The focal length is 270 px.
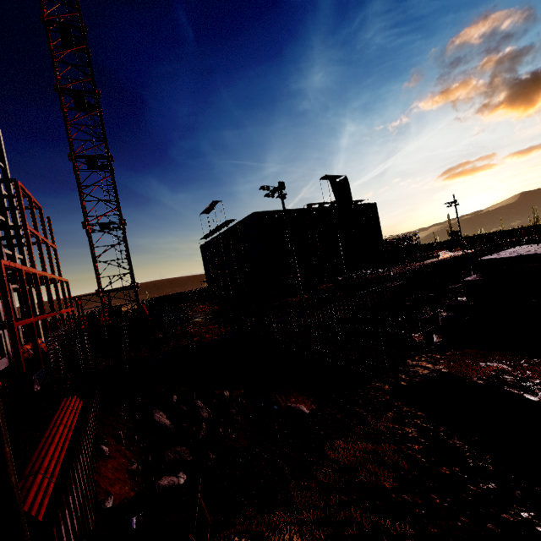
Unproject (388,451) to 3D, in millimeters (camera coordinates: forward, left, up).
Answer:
(5684, -2478, -3810)

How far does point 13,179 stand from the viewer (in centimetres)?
2341

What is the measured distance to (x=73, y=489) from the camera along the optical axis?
23.3ft

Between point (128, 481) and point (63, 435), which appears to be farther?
point (128, 481)

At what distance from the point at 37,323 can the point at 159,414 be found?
3278cm

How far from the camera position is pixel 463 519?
13.4 ft

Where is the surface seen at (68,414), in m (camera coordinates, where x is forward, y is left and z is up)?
(9.23, 6.91, -4.92)

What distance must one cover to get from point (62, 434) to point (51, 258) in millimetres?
29887

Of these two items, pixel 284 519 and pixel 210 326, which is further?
pixel 210 326

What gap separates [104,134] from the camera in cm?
2062

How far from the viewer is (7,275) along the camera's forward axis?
22.7 meters

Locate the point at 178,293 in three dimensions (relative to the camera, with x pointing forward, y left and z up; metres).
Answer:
(55.84, 18.93, -4.80)

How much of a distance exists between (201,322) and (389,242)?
45.6 meters

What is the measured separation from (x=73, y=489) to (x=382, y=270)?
90.8ft

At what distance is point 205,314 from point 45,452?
2634cm

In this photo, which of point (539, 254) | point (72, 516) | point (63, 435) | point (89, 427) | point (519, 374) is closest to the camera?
point (72, 516)

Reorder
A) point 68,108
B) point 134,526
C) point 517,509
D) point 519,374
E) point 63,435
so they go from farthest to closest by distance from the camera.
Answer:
point 68,108 > point 63,435 > point 519,374 > point 517,509 > point 134,526

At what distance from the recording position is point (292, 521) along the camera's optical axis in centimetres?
458

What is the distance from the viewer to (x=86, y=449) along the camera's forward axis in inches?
381

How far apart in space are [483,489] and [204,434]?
12.1 metres

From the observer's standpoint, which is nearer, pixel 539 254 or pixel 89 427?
pixel 539 254

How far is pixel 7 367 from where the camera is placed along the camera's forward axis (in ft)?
78.9

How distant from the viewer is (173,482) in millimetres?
10633
